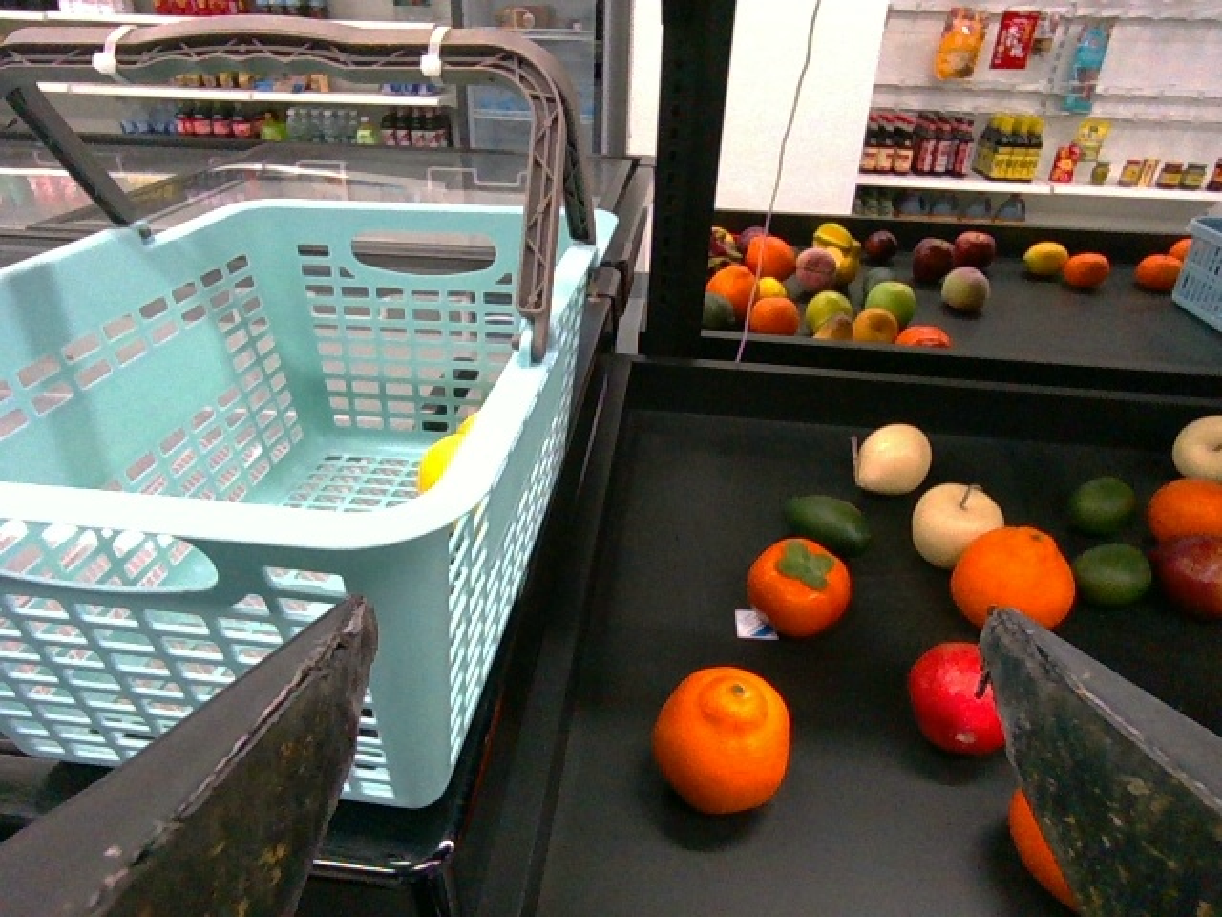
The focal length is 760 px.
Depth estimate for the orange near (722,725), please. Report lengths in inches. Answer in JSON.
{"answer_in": 19.0}
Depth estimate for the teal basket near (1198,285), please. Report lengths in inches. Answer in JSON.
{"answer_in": 54.6}
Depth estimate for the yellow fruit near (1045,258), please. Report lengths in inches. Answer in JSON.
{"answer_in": 60.8}
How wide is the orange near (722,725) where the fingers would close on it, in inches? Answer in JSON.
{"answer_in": 3.5}
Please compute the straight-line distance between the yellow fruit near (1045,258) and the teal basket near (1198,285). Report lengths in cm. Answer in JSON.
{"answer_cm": 26.4}
